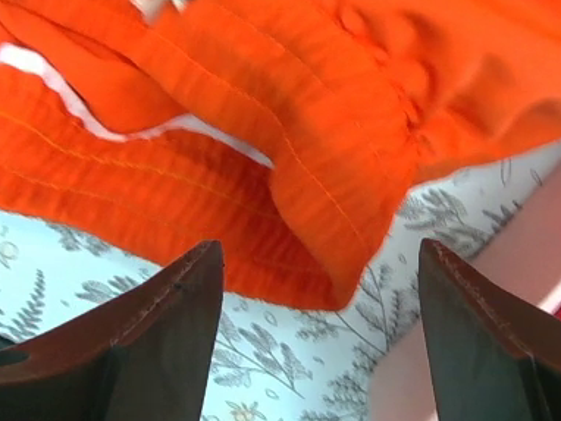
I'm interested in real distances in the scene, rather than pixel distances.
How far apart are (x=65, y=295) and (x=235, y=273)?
0.10 meters

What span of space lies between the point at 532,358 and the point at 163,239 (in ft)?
0.50

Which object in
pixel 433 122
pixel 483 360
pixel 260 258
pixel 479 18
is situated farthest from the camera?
pixel 260 258

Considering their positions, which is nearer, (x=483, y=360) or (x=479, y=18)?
(x=483, y=360)

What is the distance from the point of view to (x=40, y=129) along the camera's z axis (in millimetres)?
220

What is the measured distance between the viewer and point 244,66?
16.6cm

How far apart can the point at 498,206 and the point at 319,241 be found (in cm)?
12.3

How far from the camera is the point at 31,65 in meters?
0.22

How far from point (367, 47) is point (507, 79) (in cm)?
3.9

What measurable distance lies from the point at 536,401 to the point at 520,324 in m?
0.02

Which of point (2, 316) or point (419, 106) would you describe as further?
point (2, 316)

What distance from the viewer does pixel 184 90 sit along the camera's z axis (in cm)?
17.9

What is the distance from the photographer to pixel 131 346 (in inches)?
3.33

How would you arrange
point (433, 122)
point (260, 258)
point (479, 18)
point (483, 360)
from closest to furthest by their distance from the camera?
1. point (483, 360)
2. point (479, 18)
3. point (433, 122)
4. point (260, 258)

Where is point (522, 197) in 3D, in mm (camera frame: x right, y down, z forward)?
(104, -6, 241)

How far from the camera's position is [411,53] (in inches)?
5.77

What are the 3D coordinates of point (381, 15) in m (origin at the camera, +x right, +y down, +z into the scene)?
(0.026, -0.050, 0.143)

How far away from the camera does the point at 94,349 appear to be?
0.08 metres

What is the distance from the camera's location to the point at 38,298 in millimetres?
267

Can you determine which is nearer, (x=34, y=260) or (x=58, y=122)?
(x=58, y=122)

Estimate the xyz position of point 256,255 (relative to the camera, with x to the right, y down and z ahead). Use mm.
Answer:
(-8, 16, 207)

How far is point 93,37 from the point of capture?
0.23 meters

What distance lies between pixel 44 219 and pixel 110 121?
52 mm
